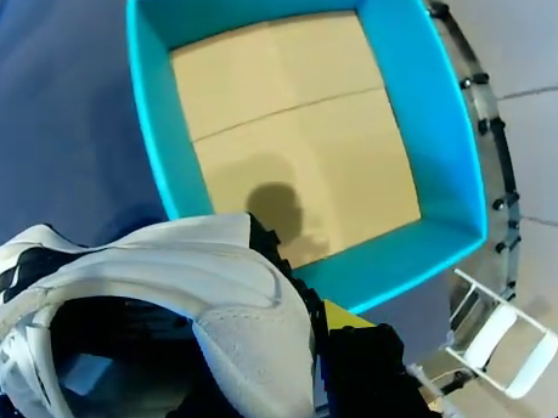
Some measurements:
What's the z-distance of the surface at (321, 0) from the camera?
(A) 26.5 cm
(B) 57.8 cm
(A) 26.5 cm

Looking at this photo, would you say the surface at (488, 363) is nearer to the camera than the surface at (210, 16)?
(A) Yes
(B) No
(B) No

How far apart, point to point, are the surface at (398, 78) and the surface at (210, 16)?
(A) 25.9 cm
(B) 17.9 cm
(A) 25.9 cm

